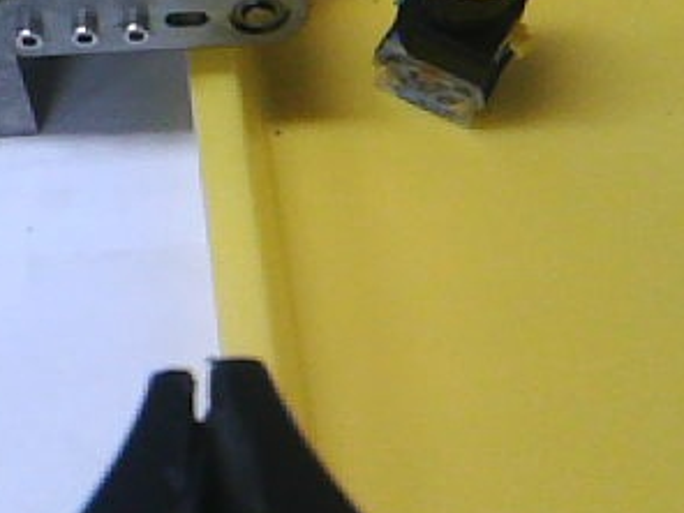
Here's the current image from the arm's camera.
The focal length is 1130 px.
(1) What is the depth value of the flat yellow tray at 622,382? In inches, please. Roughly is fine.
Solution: Its depth is about 13 inches.
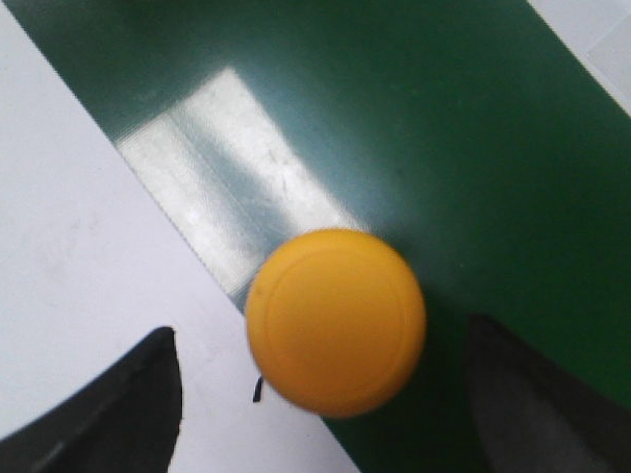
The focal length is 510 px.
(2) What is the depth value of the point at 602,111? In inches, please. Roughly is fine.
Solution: Its depth is about 7 inches.
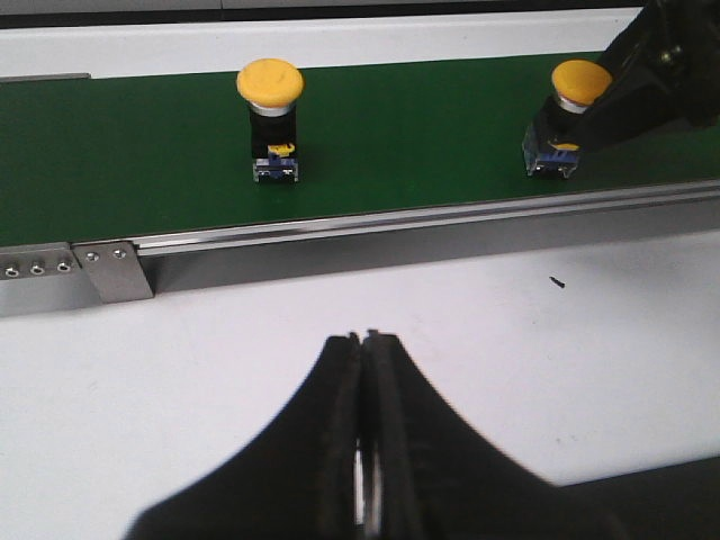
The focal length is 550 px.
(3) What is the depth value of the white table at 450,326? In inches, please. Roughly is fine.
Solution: Its depth is about 16 inches.
